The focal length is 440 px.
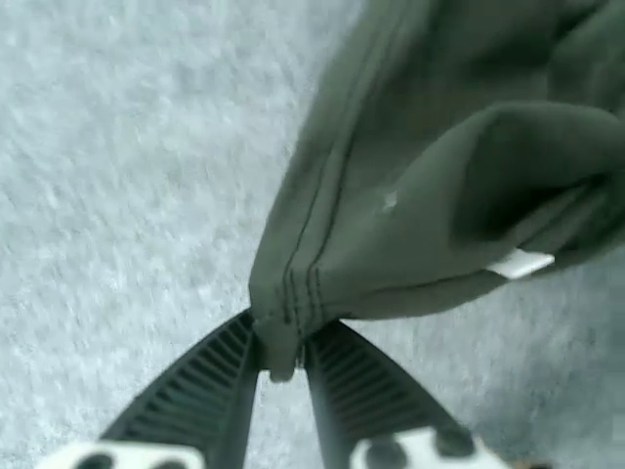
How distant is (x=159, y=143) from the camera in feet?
0.707

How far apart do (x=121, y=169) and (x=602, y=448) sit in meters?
0.277

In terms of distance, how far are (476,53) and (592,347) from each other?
5.79 inches

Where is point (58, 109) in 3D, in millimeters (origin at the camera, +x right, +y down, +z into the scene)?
(-118, -58, 215)

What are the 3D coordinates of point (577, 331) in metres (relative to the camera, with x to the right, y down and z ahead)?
(0.129, 0.048, 0.210)

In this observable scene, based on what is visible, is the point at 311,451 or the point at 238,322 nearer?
the point at 238,322

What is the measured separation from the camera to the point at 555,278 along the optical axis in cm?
20.6

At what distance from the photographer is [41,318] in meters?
0.244

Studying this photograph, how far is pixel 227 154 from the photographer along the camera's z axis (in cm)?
21.3

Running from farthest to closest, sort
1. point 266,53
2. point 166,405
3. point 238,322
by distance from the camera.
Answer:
point 266,53, point 238,322, point 166,405

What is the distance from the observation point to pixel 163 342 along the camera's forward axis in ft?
0.787

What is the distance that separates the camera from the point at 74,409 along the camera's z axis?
255 millimetres

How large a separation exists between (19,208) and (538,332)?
0.872 feet

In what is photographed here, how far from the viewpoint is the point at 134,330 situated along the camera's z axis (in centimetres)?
24.1

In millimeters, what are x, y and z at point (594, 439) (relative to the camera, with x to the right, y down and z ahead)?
(145, 104, 220)

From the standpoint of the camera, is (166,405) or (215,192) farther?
(215,192)

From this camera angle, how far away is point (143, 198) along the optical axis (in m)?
0.223

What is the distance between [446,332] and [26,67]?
238mm

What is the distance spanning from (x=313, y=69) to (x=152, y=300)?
14.2 centimetres

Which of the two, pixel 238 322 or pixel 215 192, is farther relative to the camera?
pixel 215 192

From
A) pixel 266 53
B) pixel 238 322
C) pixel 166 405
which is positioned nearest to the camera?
pixel 166 405

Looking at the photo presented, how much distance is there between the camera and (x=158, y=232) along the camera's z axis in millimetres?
226

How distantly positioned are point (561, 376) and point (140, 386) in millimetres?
218
